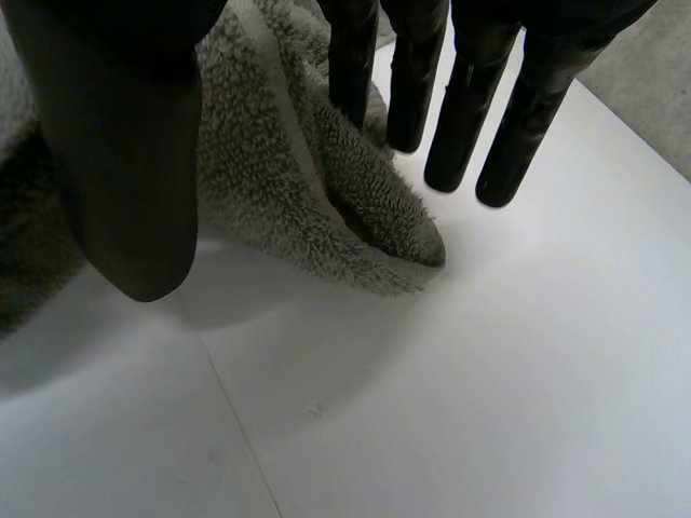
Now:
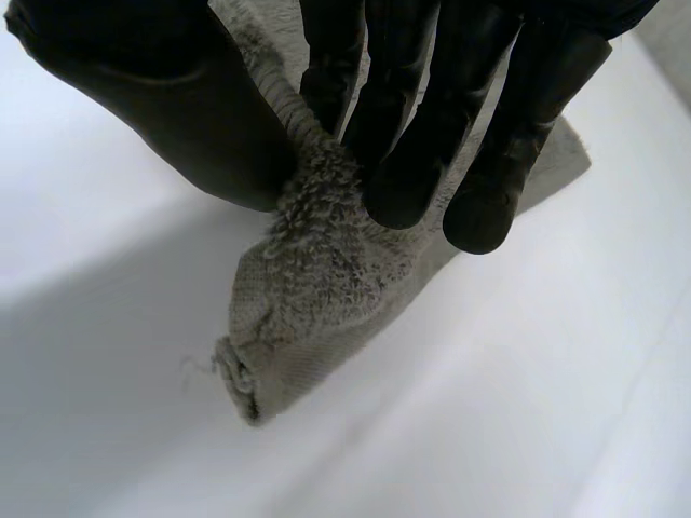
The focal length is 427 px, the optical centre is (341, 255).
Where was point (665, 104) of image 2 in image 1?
out of view
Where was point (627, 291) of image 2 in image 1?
out of view
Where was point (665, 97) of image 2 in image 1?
out of view
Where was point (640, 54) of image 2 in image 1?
out of view
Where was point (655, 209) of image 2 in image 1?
out of view
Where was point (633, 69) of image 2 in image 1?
out of view
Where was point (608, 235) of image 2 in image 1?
out of view
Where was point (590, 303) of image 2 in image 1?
out of view
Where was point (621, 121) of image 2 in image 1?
out of view
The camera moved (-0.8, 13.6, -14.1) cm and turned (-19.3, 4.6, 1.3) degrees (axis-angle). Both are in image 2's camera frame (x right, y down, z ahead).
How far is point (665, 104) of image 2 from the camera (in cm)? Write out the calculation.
In image 1: out of view, so can't triangulate
Depth by eye ≈ 53.5 cm
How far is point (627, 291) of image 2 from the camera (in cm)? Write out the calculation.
In image 1: out of view, so can't triangulate
Depth by eye ≈ 35.3 cm
